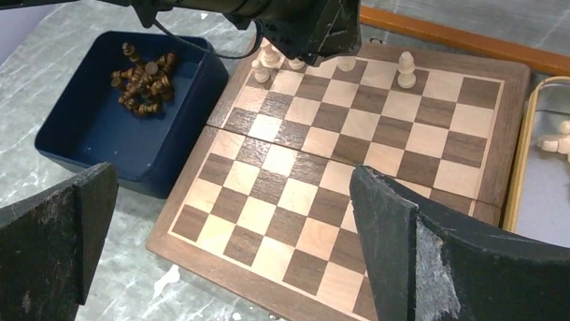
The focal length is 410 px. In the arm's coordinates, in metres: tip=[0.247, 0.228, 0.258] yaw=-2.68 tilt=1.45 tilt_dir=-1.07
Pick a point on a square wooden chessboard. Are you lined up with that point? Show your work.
Square wooden chessboard: at (256, 228)
Going straight down, the gripper lands at: (328, 289)
Gap right in the picture ≈ -0.060 m
Gap up in the picture ≈ 0.056 m
Picture right, in the arm's axes = (cos(yaw), sin(yaw)) = (cos(-2.68), sin(-2.68)) = (-0.895, -0.445)
Picture up, in the arm's axes = (-sin(yaw), cos(yaw)) = (0.445, -0.895)
Move = gap right × picture right + gap up × picture up = -0.060 × (-0.895, -0.445) + 0.056 × (0.445, -0.895) = (0.079, -0.023) m
New position = tip + move = (0.247, 0.228) + (0.079, -0.023) = (0.326, 0.205) m
Length of the move = √(0.079² + (-0.023)²) = 0.082 m
Lined up (within 0.02 m)? 0.082 ≥ 0.02, so no
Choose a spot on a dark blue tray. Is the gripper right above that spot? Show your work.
Dark blue tray: at (91, 133)
Going straight down, the gripper lands at: (328, 289)
Gap right in the picture ≈ -0.298 m
Gap up in the picture ≈ 0.215 m
Picture right, in the arm's axes = (cos(yaw), sin(yaw)) = (cos(-2.68), sin(-2.68)) = (-0.895, -0.445)
Picture up, in the arm's axes = (-sin(yaw), cos(yaw)) = (0.445, -0.895)
Move = gap right × picture right + gap up × picture up = -0.298 × (-0.895, -0.445) + 0.215 × (0.445, -0.895) = (0.362, -0.060) m
New position = tip + move = (0.247, 0.228) + (0.362, -0.060) = (0.609, 0.168) m
Length of the move = √(0.362² + (-0.060)²) = 0.367 m
Lined up (within 0.02 m)? 0.367 ≥ 0.02, so no
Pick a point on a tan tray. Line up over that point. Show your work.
Tan tray: at (545, 215)
Going straight down, the gripper lands at: (328, 289)
Gap right in the picture ≈ 0.177 m
Gap up in the picture ≈ 0.049 m
Picture right, in the arm's axes = (cos(yaw), sin(yaw)) = (cos(-2.68), sin(-2.68)) = (-0.895, -0.445)
Picture up, in the arm's axes = (-sin(yaw), cos(yaw)) = (0.445, -0.895)
Move = gap right × picture right + gap up × picture up = 0.177 × (-0.895, -0.445) + 0.049 × (0.445, -0.895) = (-0.137, -0.123) m
New position = tip + move = (0.247, 0.228) + (-0.137, -0.123) = (0.110, 0.105) m
Length of the move = √((-0.137)² + (-0.123)²) = 0.184 m
Lined up before the move (within 0.02 m)? 0.184 ≥ 0.02, so no
